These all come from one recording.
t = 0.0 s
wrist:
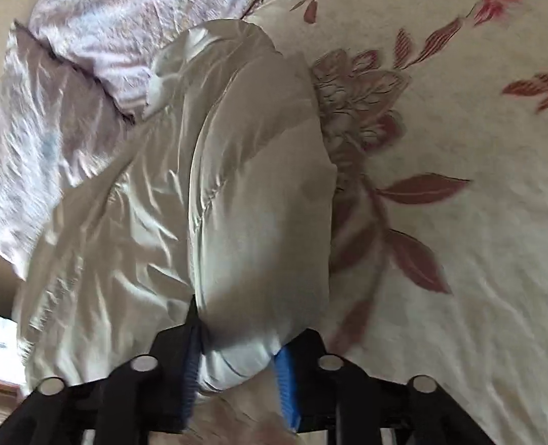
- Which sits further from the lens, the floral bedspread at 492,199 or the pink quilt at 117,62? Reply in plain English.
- In terms of distance to the camera, between the pink quilt at 117,62 and the floral bedspread at 492,199 the larger belongs to the pink quilt.
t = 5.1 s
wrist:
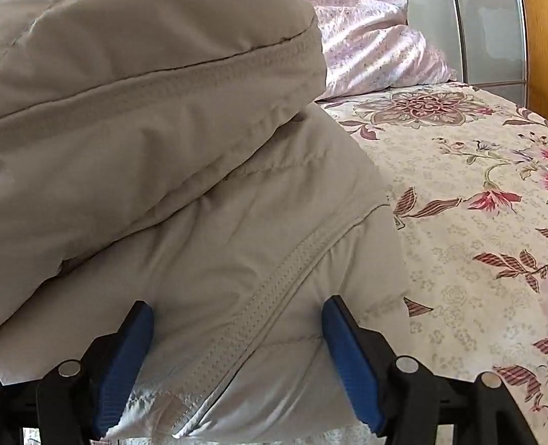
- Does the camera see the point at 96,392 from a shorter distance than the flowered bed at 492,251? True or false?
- True
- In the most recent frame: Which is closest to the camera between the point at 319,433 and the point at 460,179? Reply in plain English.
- Of the point at 319,433 and the point at 460,179, the lower depth value goes to the point at 319,433.
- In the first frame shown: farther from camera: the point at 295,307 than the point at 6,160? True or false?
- False
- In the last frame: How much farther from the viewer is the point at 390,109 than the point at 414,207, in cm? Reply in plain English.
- The camera's distance to the point at 390,109 is greater than its distance to the point at 414,207 by 17.3 cm.
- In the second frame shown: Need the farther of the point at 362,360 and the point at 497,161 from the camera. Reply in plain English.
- Between the point at 497,161 and the point at 362,360, the one that lies farther from the camera is the point at 497,161.
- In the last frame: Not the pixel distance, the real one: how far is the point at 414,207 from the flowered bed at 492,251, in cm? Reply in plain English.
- The Euclidean distance from the point at 414,207 to the flowered bed at 492,251 measures 6.7 cm.
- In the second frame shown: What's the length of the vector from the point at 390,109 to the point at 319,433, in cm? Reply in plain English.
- As the crow flies, the point at 390,109 to the point at 319,433 is 38.6 cm.
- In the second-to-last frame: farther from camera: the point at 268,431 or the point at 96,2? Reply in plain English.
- Of the point at 268,431 and the point at 96,2, the one with the larger depth is the point at 96,2.
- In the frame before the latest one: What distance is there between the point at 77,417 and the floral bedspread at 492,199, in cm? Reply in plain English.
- Going straight from the point at 77,417 to the floral bedspread at 492,199 covers 13.8 cm.
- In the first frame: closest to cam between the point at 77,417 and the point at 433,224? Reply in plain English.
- In the comparison between the point at 77,417 and the point at 433,224, the closer to the camera is the point at 77,417.
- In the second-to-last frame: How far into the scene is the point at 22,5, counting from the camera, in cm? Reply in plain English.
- Seen from the camera, the point at 22,5 lies at a depth of 34.8 cm.
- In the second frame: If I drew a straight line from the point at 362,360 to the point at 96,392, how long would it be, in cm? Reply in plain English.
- The Euclidean distance from the point at 362,360 to the point at 96,392 measures 6.7 cm.
